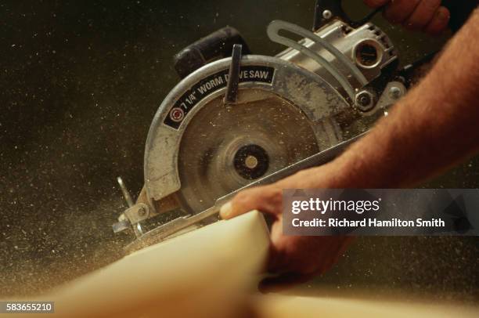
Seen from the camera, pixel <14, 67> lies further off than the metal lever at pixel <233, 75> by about 0.199 m.
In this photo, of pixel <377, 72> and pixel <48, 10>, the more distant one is pixel <48, 10>.
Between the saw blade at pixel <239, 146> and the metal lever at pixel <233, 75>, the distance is 0.072 m.
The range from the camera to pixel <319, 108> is 0.838 m.
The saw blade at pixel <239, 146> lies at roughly 0.857 m from the camera.
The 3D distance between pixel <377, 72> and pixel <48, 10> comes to 0.424 m.
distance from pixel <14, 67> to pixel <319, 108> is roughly 0.410 m
